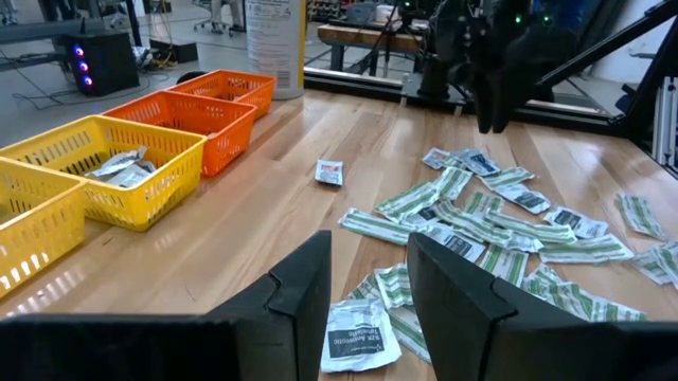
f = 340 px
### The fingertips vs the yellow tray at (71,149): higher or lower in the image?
Lower

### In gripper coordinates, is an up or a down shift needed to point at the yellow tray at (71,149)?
down

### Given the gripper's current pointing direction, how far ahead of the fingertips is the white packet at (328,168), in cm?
32.9

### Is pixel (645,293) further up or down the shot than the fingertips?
Down

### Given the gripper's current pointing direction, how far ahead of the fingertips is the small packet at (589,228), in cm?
23.9

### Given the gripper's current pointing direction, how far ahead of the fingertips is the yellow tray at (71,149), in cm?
26.2

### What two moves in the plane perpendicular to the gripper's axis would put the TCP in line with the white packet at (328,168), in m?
left by 0.027; down by 0.065

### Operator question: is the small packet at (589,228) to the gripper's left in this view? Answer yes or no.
No

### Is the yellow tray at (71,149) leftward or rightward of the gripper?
left

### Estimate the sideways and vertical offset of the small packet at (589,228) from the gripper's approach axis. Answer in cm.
right by 25.9; down by 10.6

